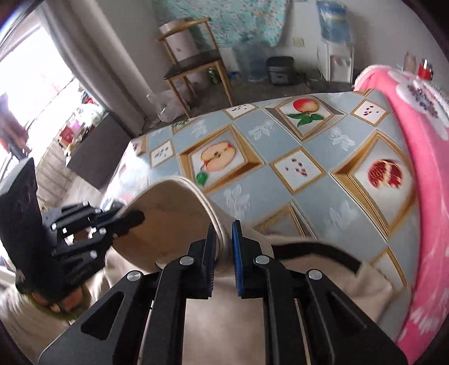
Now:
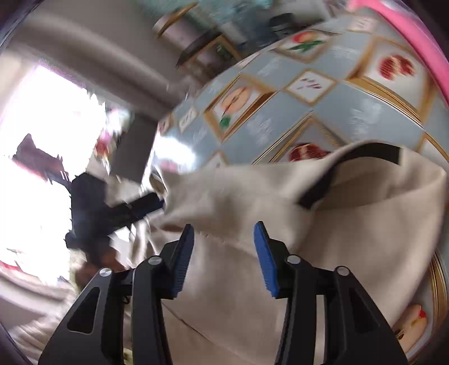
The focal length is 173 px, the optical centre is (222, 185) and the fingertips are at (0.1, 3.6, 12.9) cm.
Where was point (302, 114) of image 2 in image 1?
[281, 201]
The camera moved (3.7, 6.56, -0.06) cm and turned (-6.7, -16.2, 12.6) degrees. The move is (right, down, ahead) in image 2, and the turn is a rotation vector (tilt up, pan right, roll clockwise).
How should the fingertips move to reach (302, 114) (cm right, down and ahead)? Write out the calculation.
Same point in image 1: (281, 201)
Lens distortion: too large to triangulate
Estimated depth ≈ 19.8 cm
Right of the camera ≈ 10.5 cm
Down from the camera ≈ -9.5 cm
From the fingertips = (right, down, depth) - fingertips = (10.5, -9.5, 19.8) - (0.1, 3.6, 12.9) = (10.4, -13.1, 6.9) cm
Between the fingers? no
